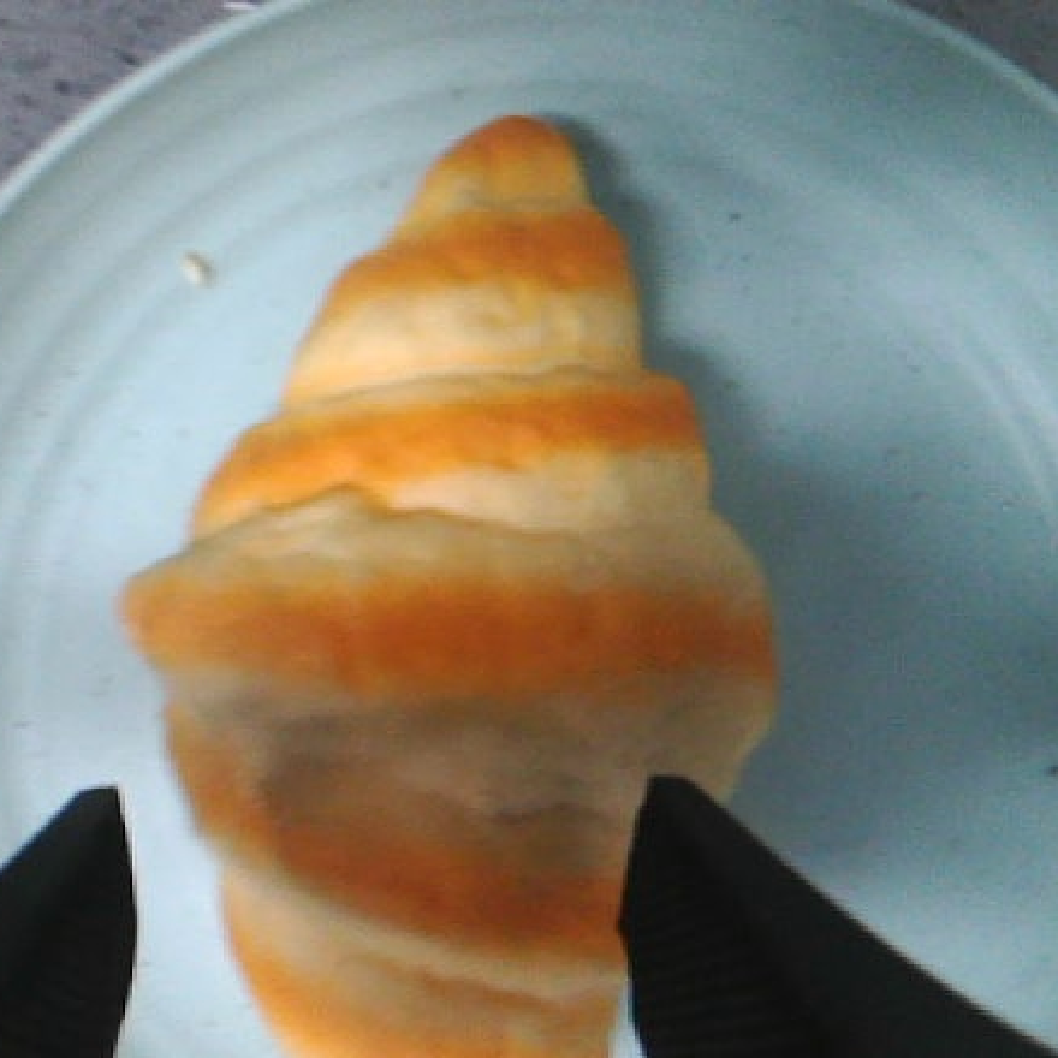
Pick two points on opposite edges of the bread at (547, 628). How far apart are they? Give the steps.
Real size ≈ 7.7 cm
Edge pixels: (172, 751), (753, 561)
Size in pixels = √((753 - 172)² + (751 - 561)²) = 611 px
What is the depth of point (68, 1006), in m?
0.091
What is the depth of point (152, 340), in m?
0.174
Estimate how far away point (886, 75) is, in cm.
15.5
